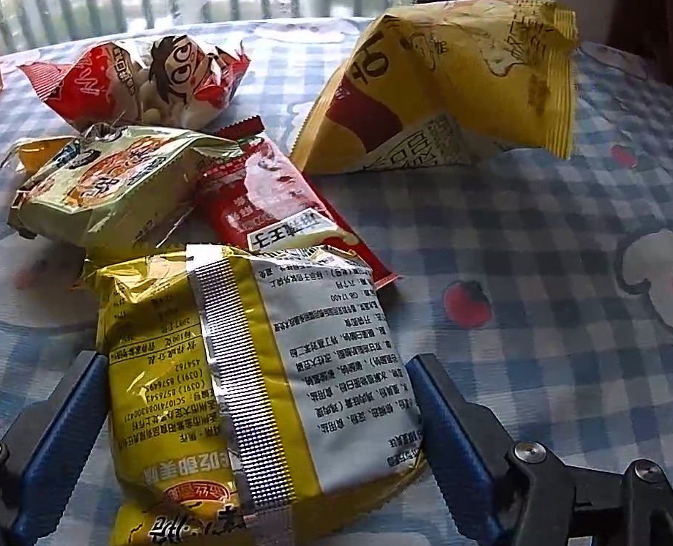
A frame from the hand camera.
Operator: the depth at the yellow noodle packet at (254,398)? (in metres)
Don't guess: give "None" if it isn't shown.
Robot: 0.096 m
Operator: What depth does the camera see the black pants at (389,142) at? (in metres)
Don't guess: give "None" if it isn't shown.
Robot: None
